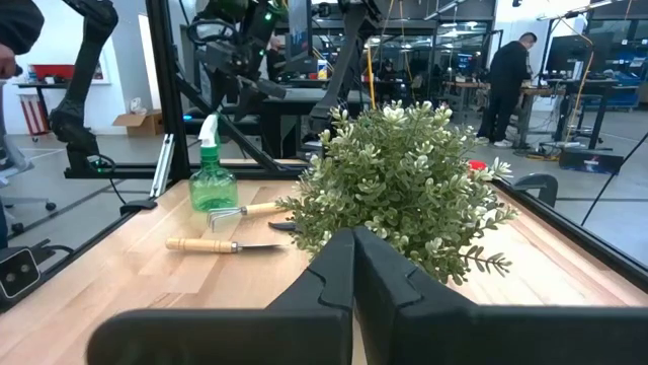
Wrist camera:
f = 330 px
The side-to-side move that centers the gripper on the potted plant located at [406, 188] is 0.051 m to the right.
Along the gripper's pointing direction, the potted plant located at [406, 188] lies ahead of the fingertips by 0.127 m.
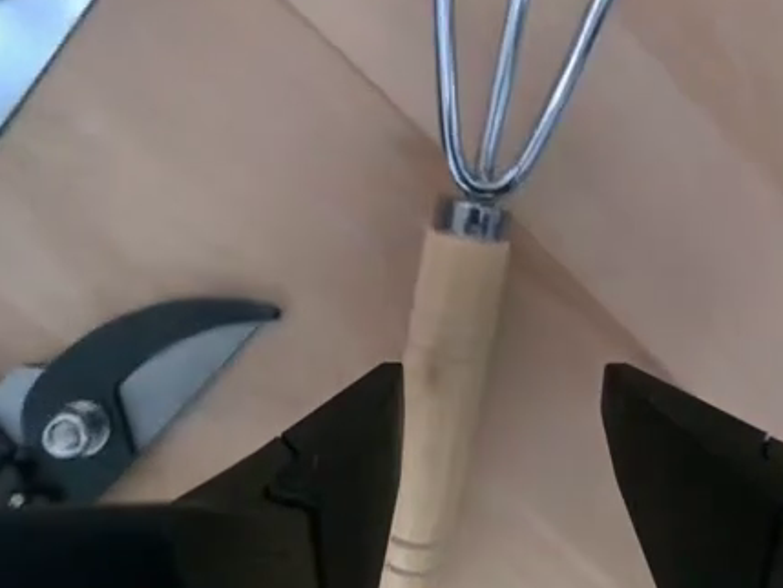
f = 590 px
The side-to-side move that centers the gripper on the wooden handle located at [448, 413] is 0.011 m to the left.
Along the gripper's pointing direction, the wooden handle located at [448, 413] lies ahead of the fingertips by 0.007 m.
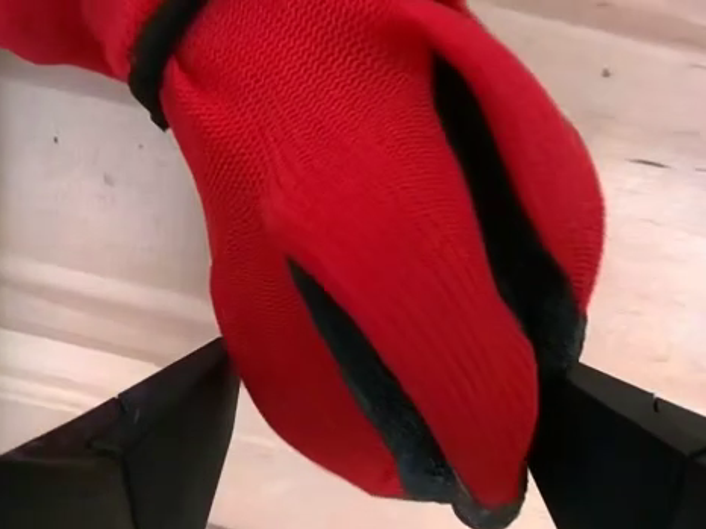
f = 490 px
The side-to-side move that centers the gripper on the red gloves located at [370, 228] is 0.004 m to the left.
